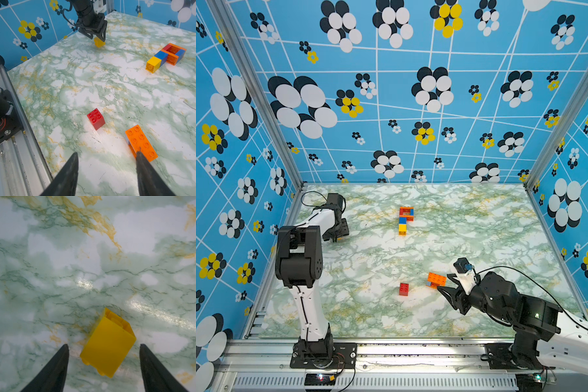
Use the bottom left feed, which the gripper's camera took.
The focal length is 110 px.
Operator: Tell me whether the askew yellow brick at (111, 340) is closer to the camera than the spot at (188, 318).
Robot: yes
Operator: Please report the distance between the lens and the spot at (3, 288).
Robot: 12.8 centimeters
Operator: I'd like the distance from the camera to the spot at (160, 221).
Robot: 10.7 centimeters
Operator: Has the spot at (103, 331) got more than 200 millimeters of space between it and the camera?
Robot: no
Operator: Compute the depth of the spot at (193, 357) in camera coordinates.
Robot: 11.9 centimeters
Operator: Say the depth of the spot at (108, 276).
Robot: 11.7 centimeters
